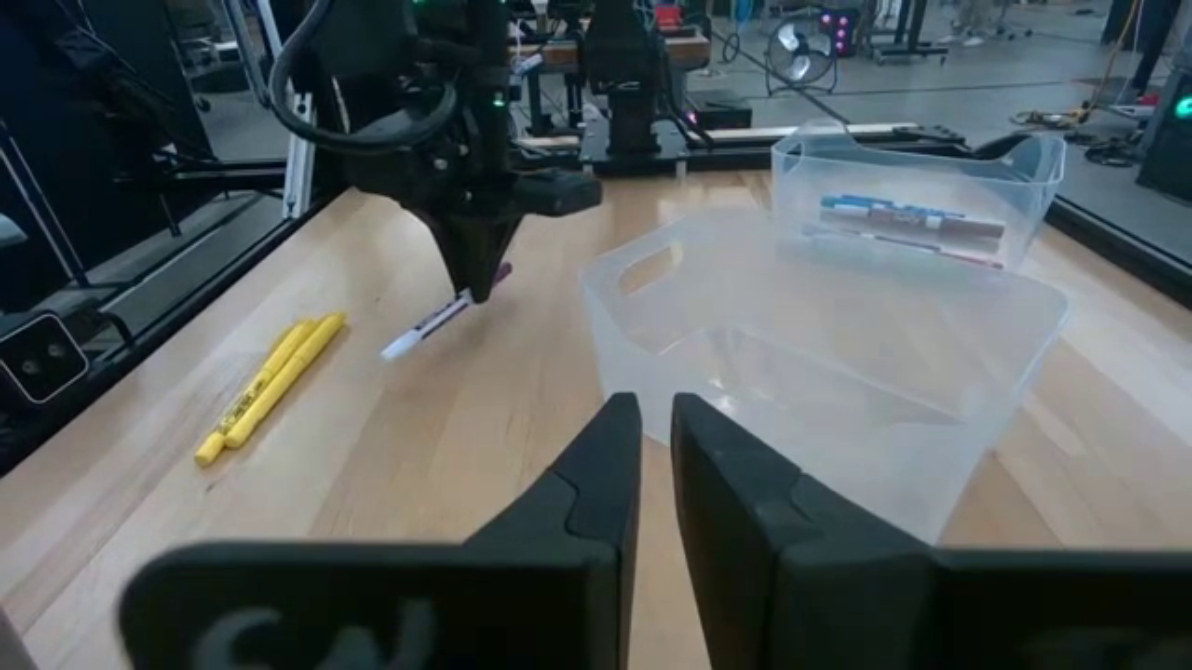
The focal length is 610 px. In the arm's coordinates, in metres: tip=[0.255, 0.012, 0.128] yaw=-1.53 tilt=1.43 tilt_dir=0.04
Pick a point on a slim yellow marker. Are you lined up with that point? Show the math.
Slim yellow marker: pixel (295, 335)
Going straight down, the gripper lands: below the image
Offset right in the image ≈ -0.220 m
Offset up in the image ≈ 0.271 m
Image right, in the arm's axes = (cos(yaw), sin(yaw)) = (cos(-1.53), sin(-1.53)) = (0.041, -0.999)
Image up, in the arm's axes = (-sin(yaw), cos(yaw)) = (0.999, 0.041)
Move = offset right × image right + offset up × image up = -0.220 × (0.041, -0.999) + 0.271 × (0.999, 0.041) = (0.262, 0.231) m
New position = tip + move = (0.255, 0.012) + (0.262, 0.231) = (0.517, 0.243) m
Length of the move = √(0.262² + 0.231²) = 0.349 m
Lined up (within 0.02 m)? 0.349 ≥ 0.02, so no
